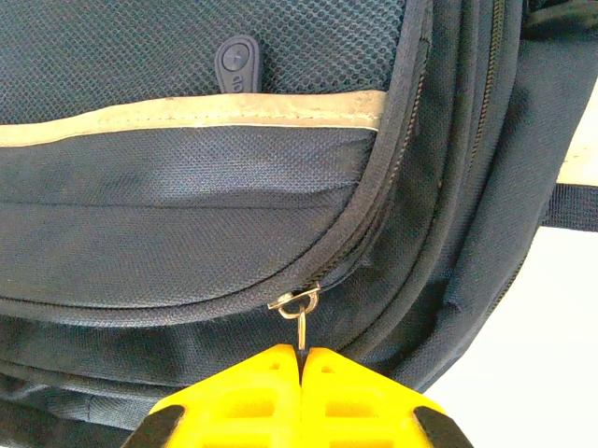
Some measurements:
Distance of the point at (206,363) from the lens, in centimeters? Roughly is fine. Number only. 11
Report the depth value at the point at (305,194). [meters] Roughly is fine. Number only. 0.09
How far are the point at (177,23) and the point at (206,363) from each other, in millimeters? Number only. 103
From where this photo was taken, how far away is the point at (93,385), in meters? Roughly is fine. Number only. 0.12
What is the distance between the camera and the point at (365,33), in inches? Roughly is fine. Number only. 4
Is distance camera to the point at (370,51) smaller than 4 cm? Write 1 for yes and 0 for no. 0
